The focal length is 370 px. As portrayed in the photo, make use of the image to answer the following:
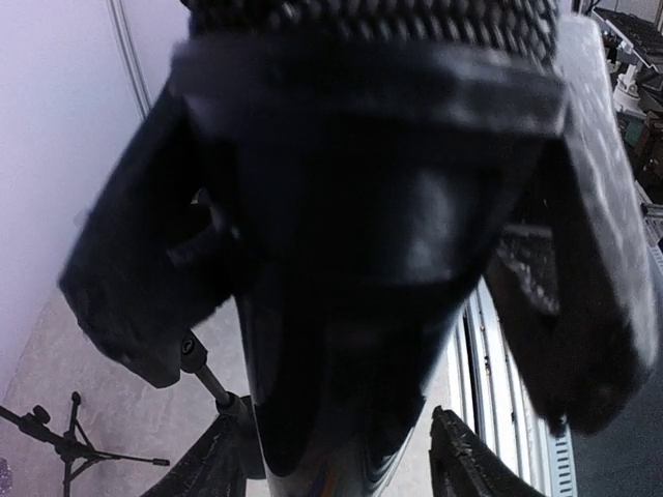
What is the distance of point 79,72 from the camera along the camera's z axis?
56.5 centimetres

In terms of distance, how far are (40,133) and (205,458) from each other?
0.71 meters

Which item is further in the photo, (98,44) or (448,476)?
(98,44)

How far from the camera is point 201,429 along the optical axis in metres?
0.41

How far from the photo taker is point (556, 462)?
0.35 metres

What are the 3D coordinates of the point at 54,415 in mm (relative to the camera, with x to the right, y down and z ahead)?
(-422, 253, 401)

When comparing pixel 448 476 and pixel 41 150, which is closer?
pixel 448 476

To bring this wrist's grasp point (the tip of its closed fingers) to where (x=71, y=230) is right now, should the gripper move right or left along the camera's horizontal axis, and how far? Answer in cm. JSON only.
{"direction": "left", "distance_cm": 53.2}

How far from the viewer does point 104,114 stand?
0.68 meters

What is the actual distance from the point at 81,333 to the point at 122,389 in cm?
14.3

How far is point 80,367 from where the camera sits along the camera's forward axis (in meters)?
0.46

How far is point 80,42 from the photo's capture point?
1.785ft

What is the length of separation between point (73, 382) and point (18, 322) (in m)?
0.17

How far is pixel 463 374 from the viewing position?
45.7 centimetres

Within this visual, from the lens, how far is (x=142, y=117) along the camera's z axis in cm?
83.2

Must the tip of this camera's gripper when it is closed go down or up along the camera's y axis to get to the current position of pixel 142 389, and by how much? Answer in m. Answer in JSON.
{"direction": "down", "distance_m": 0.148}

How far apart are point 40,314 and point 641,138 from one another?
134.63 inches

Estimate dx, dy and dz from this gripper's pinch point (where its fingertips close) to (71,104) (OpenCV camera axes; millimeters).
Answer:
(-525, -342, 472)

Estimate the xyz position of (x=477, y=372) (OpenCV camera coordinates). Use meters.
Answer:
(0.197, 0.168, 0.456)

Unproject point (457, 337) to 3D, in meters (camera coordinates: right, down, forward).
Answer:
(0.180, 0.127, 0.498)

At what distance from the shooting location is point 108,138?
0.71m

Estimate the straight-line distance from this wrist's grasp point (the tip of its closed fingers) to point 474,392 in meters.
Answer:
0.42

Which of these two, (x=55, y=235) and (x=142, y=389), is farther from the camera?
(x=55, y=235)

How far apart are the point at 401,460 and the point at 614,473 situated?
0.31 metres

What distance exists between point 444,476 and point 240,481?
4.6 cm

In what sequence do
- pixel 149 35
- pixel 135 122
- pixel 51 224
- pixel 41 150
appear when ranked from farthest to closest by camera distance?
1. pixel 135 122
2. pixel 149 35
3. pixel 51 224
4. pixel 41 150

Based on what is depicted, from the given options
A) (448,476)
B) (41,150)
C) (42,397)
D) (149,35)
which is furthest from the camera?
(149,35)
